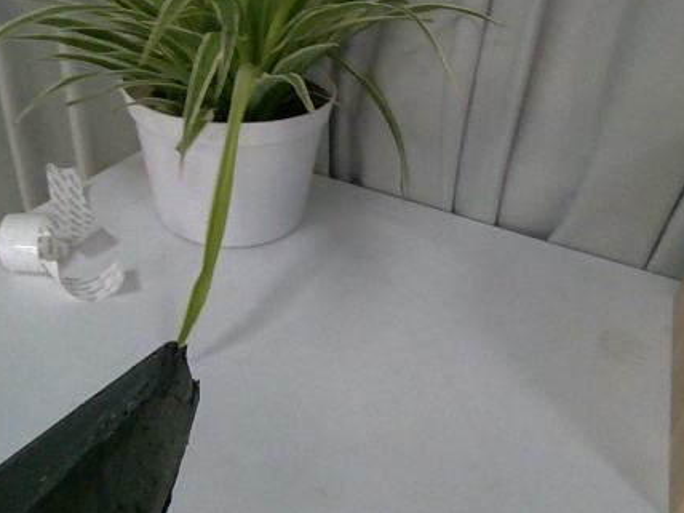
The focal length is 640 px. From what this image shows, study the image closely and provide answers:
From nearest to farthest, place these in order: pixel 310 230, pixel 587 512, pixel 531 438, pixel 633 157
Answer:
pixel 587 512 → pixel 531 438 → pixel 633 157 → pixel 310 230

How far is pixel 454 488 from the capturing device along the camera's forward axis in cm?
40.3

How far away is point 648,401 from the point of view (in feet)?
1.559

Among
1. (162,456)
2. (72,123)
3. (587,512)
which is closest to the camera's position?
(162,456)

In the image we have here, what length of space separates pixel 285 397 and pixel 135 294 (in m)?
0.161

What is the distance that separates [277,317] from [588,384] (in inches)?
9.98

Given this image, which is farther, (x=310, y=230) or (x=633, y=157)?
(x=310, y=230)

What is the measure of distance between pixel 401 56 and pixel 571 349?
0.314m

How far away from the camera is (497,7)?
536 millimetres

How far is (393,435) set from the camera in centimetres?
43.6

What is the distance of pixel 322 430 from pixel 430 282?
0.196 m

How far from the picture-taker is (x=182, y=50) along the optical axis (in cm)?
49.1

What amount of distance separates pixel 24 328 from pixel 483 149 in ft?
1.407

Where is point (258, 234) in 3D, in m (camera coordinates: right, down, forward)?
(-0.076, -0.021, 0.590)

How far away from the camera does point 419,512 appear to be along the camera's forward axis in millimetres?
388

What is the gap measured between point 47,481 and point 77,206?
56.7cm

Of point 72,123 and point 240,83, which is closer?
point 240,83

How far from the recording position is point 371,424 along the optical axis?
1.451 ft

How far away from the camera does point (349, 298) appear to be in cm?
55.3

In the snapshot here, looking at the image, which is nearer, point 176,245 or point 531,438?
point 531,438

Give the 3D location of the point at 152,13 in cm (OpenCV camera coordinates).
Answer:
(-14.6, -18.8, 50.0)

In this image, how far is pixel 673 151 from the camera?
21.04 inches

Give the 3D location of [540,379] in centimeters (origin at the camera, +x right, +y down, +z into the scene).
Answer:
(15.5, 9.6, 48.8)
